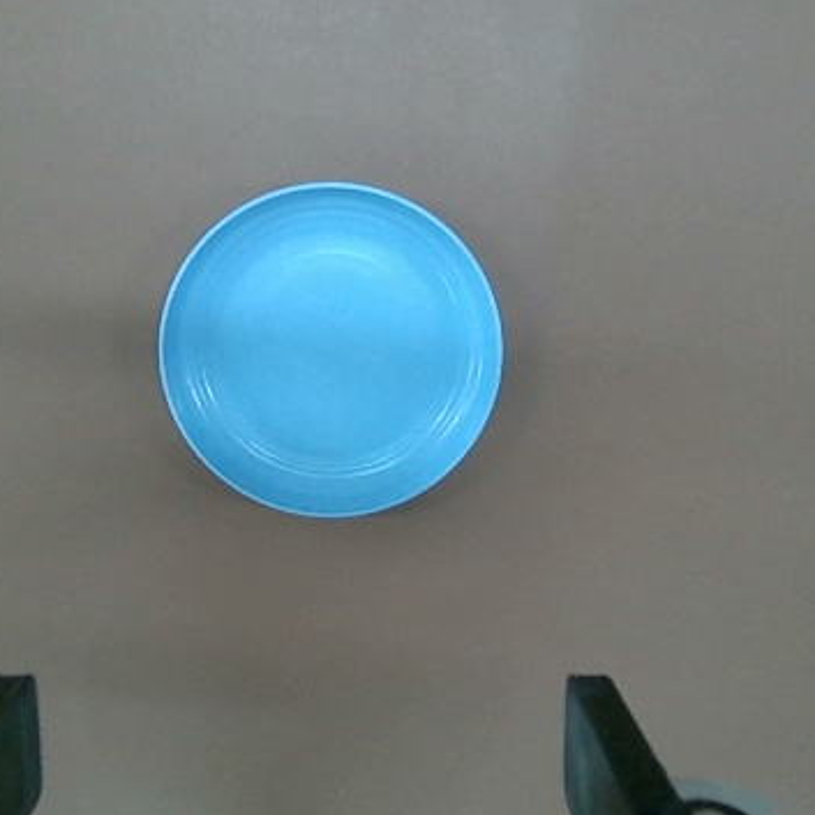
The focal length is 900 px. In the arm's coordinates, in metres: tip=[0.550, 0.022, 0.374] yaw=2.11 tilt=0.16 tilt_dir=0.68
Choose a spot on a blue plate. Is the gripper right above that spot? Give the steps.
Blue plate: at (331, 335)
Spot straight below the gripper: (326, 305)
Gap right in the picture ≈ 0.002 m
Gap up in the picture ≈ -0.019 m
Picture right, in the arm's axes = (cos(yaw), sin(yaw)) = (cos(2.11), sin(2.11)) = (-0.513, 0.858)
Picture up, in the arm's axes = (-sin(yaw), cos(yaw)) = (-0.858, -0.513)
Move = gap right × picture right + gap up × picture up = 0.002 × (-0.513, 0.858) + (-0.019) × (-0.858, -0.513) = (0.015, 0.011) m
New position = tip + move = (0.550, 0.022) + (0.015, 0.011) = (0.565, 0.033) m
Distance to move = √(0.015² + 0.011²) = 0.019 m
Lined up (within 0.02 m)? 0.019 < 0.02, so yes
